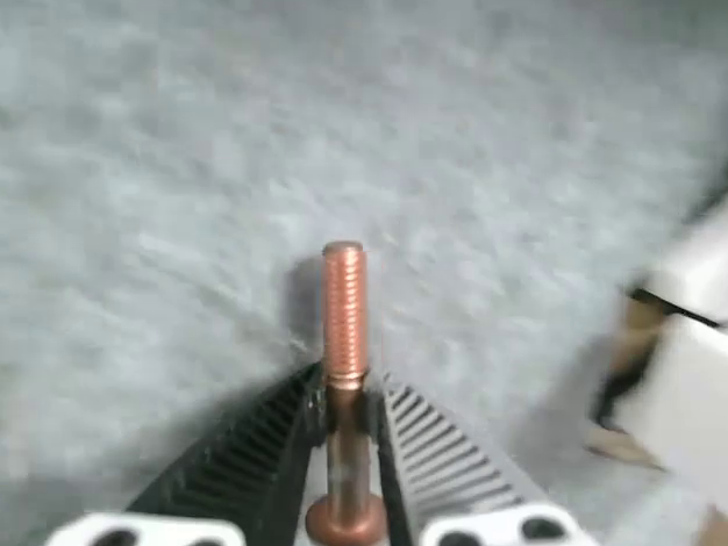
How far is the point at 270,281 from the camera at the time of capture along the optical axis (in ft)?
0.39

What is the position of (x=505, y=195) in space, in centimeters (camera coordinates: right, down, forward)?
(3.4, -1.9, 12.8)

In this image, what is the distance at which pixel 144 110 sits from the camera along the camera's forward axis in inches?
3.77

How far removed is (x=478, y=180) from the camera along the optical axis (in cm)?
12.4

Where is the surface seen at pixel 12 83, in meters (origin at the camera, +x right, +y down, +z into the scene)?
(-0.059, -0.032, 0.088)

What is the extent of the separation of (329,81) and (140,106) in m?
0.04

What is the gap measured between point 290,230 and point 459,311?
5.3 centimetres

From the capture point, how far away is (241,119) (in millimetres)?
102

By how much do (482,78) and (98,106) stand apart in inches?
2.99

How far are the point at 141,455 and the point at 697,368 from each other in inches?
5.80

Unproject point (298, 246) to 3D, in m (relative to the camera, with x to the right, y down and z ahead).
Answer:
(-0.015, -0.006, 0.117)

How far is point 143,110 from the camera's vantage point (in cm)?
9.6

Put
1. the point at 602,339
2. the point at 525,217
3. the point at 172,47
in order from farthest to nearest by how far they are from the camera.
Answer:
the point at 602,339 > the point at 525,217 > the point at 172,47

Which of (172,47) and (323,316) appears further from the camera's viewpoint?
(323,316)

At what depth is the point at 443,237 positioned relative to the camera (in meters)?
0.13

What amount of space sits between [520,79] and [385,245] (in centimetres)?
4.7

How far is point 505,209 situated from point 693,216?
64 millimetres

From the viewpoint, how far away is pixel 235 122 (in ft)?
0.33

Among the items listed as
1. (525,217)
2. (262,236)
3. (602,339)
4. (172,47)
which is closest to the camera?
(172,47)

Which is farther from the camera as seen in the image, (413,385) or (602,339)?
(602,339)

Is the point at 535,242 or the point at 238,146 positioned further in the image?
the point at 535,242

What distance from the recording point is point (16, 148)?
0.302ft

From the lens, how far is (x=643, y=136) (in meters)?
0.13
